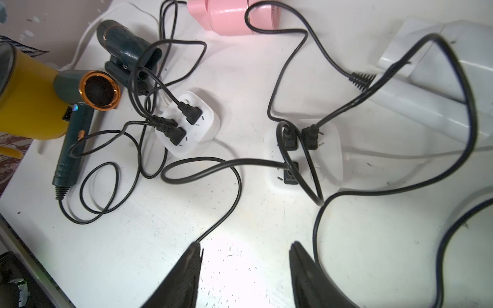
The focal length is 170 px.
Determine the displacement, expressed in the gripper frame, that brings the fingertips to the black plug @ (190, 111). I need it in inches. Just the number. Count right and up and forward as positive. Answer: [-3, 1, 8]
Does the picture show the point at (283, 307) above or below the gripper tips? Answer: below
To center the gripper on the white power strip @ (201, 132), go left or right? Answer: left
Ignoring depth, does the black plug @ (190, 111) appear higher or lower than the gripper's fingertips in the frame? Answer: higher
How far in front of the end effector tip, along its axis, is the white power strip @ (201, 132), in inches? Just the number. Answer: 8
